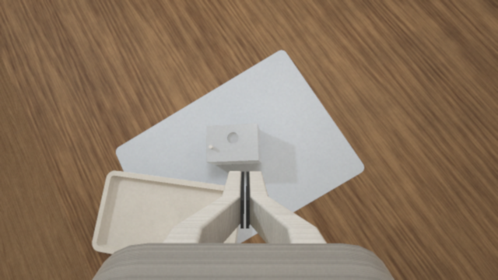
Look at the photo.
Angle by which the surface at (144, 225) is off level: 0°
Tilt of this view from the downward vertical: 12°
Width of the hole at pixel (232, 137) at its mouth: 0.7 inches
